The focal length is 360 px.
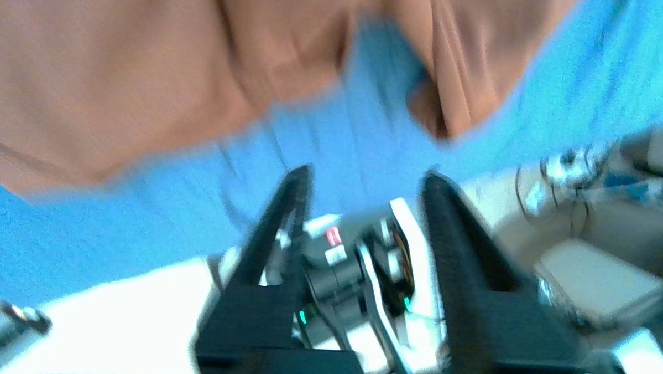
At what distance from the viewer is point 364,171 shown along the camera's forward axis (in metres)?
0.288

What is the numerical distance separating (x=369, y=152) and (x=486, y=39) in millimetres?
110

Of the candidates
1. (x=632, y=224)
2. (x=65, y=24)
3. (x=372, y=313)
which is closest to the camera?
(x=65, y=24)

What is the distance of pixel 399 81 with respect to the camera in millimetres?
253

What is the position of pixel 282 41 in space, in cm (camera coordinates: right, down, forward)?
(-2.5, -7.7, 19.3)

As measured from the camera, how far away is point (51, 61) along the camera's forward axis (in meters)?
0.165

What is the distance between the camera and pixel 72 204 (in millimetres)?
220

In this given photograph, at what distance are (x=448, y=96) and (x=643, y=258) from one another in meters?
1.287

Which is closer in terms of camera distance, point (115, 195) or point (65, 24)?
point (65, 24)

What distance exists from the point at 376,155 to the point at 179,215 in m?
0.151

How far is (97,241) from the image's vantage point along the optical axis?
240mm

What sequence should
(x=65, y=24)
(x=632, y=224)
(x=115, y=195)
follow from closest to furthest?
(x=65, y=24), (x=115, y=195), (x=632, y=224)

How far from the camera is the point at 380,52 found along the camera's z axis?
238 millimetres

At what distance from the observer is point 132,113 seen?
187mm

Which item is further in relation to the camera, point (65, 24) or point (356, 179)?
point (356, 179)

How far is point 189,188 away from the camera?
240 millimetres

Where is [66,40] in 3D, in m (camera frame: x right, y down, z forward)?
(-0.118, -0.065, 0.163)

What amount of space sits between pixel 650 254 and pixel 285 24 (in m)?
1.386

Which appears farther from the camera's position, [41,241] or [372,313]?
[372,313]

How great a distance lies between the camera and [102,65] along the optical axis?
172 mm

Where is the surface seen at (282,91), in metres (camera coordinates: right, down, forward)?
(-0.028, -0.056, 0.214)

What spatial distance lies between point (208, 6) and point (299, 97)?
2.68 inches

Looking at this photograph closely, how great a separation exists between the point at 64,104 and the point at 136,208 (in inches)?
3.21
